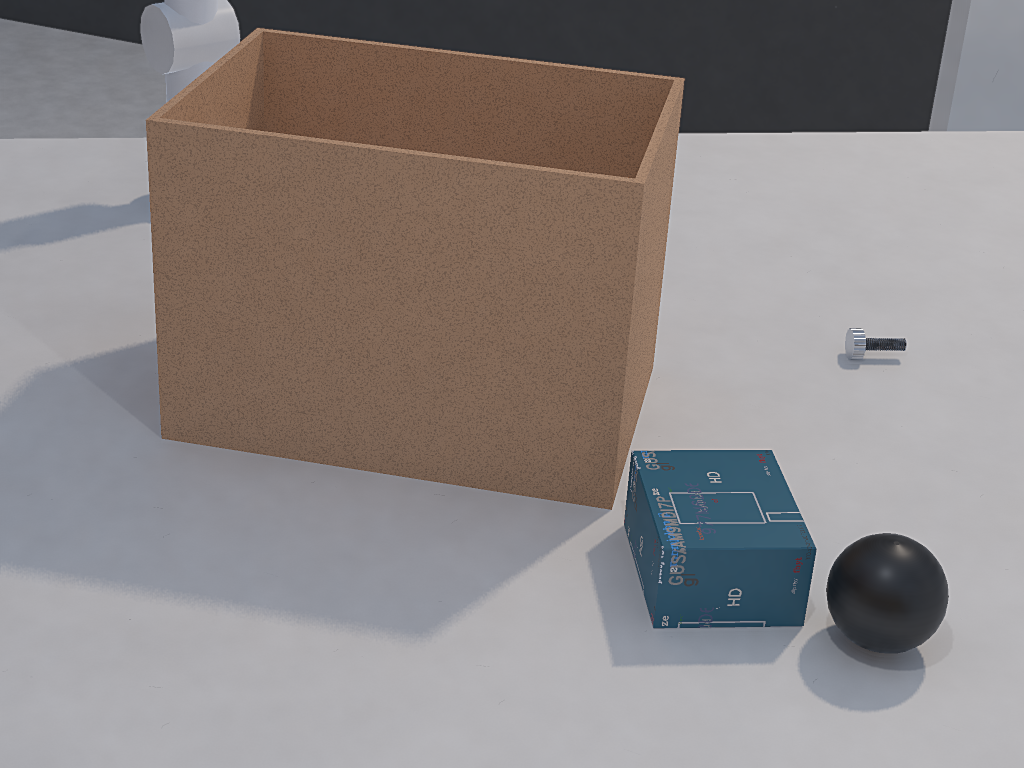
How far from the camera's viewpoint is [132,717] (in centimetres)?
86.6

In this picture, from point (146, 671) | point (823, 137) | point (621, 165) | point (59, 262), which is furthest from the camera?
point (823, 137)

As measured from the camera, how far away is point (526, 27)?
3.74 m

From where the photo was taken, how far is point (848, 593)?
92.2cm

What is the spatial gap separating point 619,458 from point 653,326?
150 millimetres

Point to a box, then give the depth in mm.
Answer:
[717, 539], 943 mm

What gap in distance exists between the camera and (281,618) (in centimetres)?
94.7

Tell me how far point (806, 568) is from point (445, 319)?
262 millimetres

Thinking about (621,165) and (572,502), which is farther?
(621,165)

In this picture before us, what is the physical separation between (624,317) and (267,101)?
0.35 m

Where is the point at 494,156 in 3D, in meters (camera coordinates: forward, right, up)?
(1.181, -0.012, 0.159)

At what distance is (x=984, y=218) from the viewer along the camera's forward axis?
1532 millimetres

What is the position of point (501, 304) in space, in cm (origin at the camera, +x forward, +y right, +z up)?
(101.5, -0.6, 4.8)

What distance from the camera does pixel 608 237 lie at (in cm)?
98.1

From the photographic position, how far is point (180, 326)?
1.07 m

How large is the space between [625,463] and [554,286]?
167 mm

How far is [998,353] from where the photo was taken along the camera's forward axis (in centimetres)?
129.1

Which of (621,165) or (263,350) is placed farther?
(621,165)
